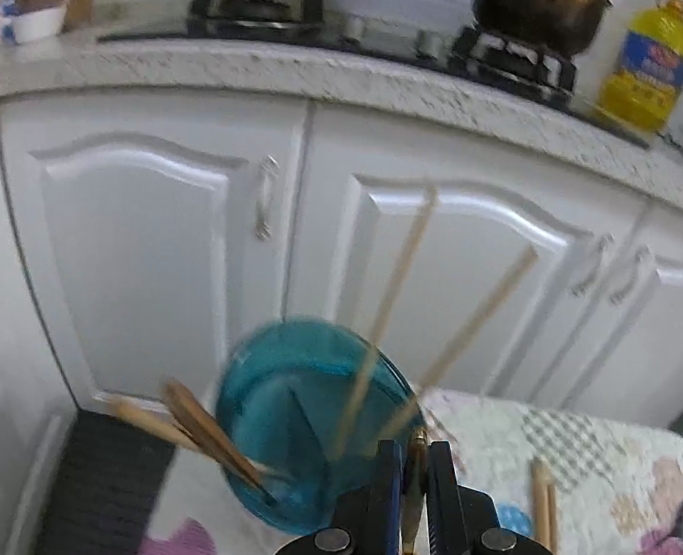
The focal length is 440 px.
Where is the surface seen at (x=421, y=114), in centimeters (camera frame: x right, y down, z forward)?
(7.6, -17.0, 42.8)

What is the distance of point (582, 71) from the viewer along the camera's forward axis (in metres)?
0.850

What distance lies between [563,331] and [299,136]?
482 mm

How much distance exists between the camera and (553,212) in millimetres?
505

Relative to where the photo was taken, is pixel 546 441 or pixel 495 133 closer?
pixel 546 441

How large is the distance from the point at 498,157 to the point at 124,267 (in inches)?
20.38

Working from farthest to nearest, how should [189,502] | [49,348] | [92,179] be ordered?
[49,348]
[92,179]
[189,502]

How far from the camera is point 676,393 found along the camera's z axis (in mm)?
710

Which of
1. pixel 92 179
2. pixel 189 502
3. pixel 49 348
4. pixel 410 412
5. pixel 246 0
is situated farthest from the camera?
pixel 49 348

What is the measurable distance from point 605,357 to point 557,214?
31.7 cm

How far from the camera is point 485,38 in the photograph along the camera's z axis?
25.87 inches

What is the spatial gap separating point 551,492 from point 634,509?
10.4cm

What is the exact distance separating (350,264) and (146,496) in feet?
1.963

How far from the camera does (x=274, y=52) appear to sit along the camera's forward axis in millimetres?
408

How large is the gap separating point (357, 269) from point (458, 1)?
69.6 centimetres

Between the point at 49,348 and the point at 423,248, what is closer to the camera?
the point at 423,248

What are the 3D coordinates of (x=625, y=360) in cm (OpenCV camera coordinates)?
(50.1, 13.3, 65.4)

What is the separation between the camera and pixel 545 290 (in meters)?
0.578

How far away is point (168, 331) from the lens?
0.661 metres

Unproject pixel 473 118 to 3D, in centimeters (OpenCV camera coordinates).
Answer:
(13.0, -17.0, 42.5)

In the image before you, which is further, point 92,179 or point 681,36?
point 681,36

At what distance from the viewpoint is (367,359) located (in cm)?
25.9

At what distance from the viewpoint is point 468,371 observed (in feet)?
2.237
